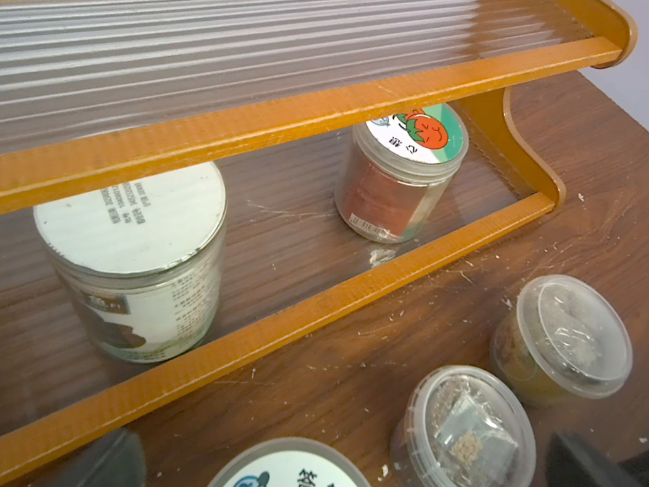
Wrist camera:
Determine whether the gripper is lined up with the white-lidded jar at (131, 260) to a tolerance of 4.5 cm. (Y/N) N.
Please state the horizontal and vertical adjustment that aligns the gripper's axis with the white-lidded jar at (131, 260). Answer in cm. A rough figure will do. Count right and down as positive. [-9, 2]
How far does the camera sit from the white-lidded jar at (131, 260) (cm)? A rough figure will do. 18
